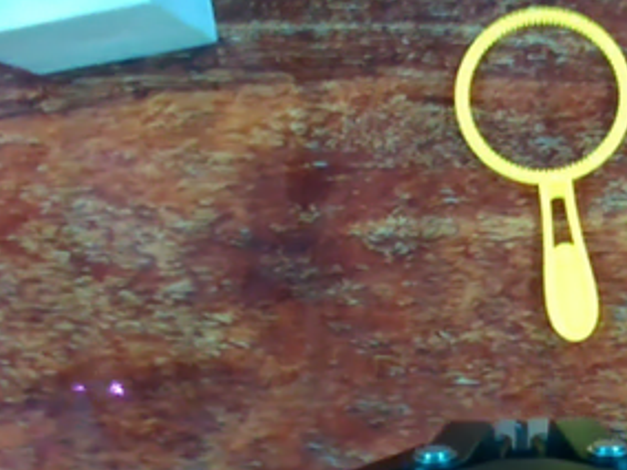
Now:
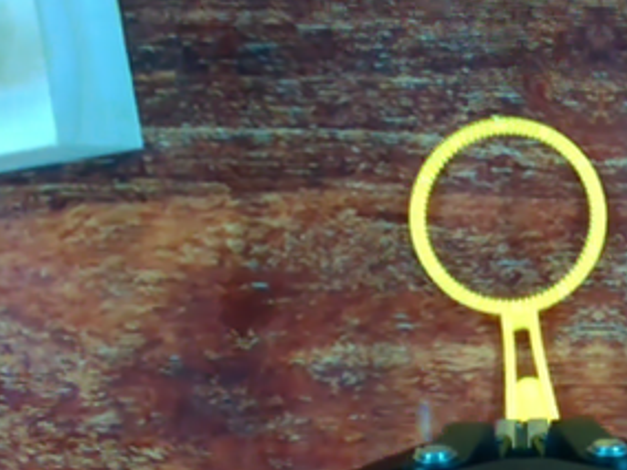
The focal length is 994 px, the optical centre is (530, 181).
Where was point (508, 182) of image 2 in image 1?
[543, 67]
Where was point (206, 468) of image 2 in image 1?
[271, 331]
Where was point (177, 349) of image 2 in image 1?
[246, 223]
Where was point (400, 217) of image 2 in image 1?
[446, 101]
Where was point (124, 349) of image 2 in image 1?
[199, 223]
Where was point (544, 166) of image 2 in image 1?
[575, 53]
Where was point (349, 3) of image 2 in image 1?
out of view
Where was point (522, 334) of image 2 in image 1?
[558, 203]
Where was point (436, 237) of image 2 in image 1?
[478, 118]
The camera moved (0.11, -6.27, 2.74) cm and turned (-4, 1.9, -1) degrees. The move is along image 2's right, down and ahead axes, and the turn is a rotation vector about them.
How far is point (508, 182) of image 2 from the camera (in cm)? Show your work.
Match in image 1: (543, 67)
Lens distortion: small
Without the rotation = (543, 67) rotated by (4, -1.9, 1) degrees = (513, -4)
Shift in y = -4 - 182 = -186 px
Pixels from centre = -4 - 181 = -185 px
Depth = (focal length * move down - pixels from centre * move ahead) / shift = (994 * (-6.27) - (-185) * 2.74) / (-186) = (-6232.38 - (-506.9)) / (-186) = -5725.48 / (-186) = 30.8 cm
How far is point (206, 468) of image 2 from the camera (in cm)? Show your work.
Match in image 1: (271, 331)
Lens distortion: small
Without the rotation = (271, 331) rotated by (4, -1.9, 1) degrees = (236, 257)
Shift in y = 257 - 468 = -211 px
Pixels from centre = 257 - 181 = 76 px
Depth = (focal length * move down - pixels from centre * move ahead) / shift = (994 * (-6.27) - 76 * 2.74) / (-211) = (-6232.38 - 208.24) / (-211) = -6440.62 / (-211) = 30.5 cm
